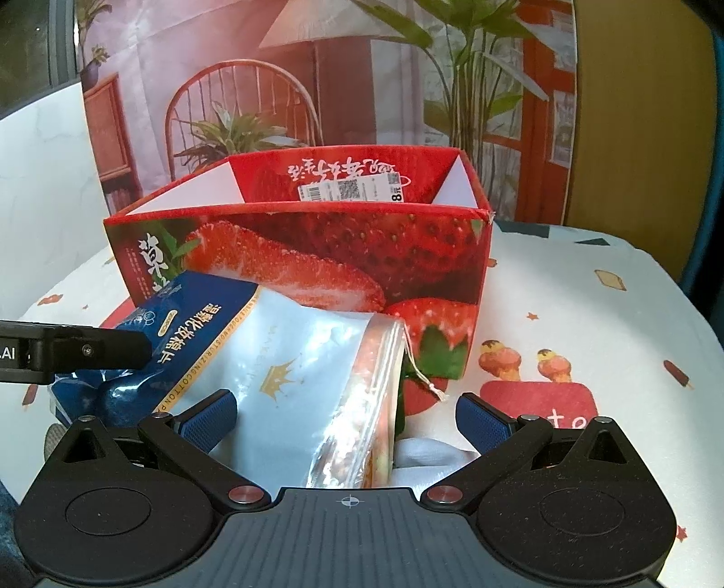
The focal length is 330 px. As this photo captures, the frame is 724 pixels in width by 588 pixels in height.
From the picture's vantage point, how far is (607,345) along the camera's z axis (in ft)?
0.810

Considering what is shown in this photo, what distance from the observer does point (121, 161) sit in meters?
0.746

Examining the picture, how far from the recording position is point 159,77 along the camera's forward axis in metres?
0.581

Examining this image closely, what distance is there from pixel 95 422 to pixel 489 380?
0.246 meters

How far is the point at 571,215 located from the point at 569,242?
7.65 inches

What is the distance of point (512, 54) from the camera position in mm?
419

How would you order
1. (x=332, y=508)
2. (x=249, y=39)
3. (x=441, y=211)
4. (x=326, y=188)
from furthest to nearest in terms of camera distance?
1. (x=249, y=39)
2. (x=326, y=188)
3. (x=441, y=211)
4. (x=332, y=508)

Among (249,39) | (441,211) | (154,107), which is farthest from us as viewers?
(154,107)

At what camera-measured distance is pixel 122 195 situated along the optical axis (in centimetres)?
81.9

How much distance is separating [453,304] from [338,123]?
0.552 m

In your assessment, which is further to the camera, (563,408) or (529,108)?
(529,108)

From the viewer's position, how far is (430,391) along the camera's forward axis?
237 millimetres

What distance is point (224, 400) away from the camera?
0.123m

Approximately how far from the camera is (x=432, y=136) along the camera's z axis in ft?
1.869

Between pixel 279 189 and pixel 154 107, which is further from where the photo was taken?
pixel 154 107

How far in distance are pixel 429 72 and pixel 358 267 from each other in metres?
0.529

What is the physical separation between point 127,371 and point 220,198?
306 mm

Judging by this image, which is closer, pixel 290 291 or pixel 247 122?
pixel 290 291

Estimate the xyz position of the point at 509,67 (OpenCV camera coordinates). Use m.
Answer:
(0.299, -0.453, 0.437)

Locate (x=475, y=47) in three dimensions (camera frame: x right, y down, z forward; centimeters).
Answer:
(23.7, -48.6, 43.3)

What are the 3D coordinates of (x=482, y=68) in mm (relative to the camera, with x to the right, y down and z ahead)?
(251, -449, 456)

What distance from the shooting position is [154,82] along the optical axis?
0.591 meters

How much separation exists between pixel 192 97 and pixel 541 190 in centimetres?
79.3
